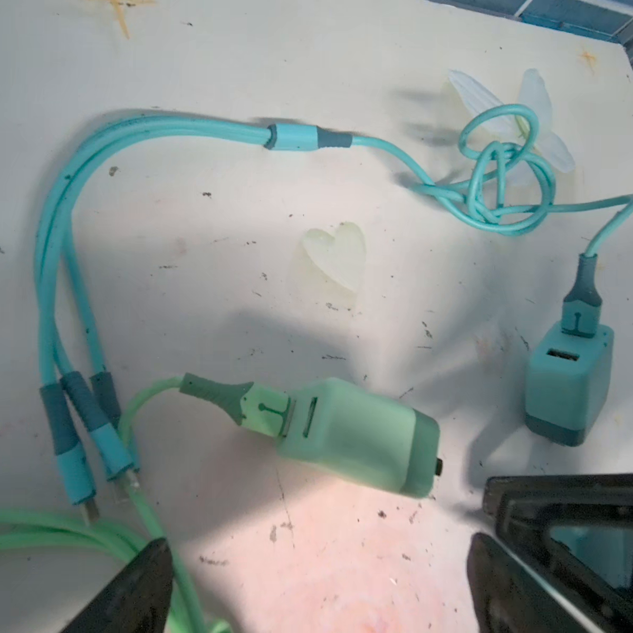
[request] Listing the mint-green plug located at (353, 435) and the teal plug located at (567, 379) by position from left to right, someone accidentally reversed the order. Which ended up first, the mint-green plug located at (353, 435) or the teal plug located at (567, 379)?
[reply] The teal plug.
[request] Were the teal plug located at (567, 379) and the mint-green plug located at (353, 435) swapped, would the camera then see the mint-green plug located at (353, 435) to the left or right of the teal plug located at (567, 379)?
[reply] Right.
